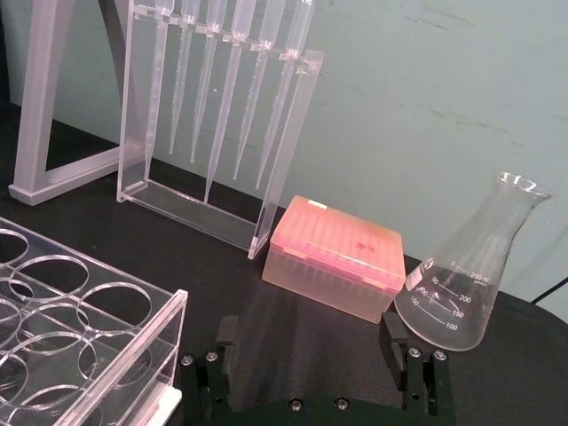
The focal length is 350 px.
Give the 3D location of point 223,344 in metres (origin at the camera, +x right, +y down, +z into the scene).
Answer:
(-0.024, 0.053, 0.141)

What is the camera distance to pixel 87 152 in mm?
446

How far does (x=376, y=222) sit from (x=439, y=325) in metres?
0.441

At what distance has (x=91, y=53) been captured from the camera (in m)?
0.744

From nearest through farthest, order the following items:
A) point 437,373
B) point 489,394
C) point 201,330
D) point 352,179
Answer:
point 437,373, point 201,330, point 489,394, point 352,179

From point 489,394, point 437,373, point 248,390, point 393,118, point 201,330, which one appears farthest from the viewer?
point 393,118

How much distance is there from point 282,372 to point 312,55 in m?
0.233

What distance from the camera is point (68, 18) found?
27.7 centimetres

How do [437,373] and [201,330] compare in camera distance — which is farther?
[201,330]

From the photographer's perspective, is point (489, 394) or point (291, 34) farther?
point (489, 394)

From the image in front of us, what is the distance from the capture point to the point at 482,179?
0.636 meters

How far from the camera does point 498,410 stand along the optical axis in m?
0.269

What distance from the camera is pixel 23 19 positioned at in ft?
2.368

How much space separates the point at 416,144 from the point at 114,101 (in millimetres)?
658

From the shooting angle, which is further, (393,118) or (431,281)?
(393,118)

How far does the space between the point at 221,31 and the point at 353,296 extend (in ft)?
0.815

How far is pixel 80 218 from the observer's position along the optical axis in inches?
13.03

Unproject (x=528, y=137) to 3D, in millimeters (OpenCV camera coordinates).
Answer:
(415, -130, 586)

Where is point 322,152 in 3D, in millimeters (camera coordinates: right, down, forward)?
(77, -120, 684)

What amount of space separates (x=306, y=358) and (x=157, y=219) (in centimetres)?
20.4

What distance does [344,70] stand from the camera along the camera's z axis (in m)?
0.609

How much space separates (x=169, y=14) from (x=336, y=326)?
296 mm

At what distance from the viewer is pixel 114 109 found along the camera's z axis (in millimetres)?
796
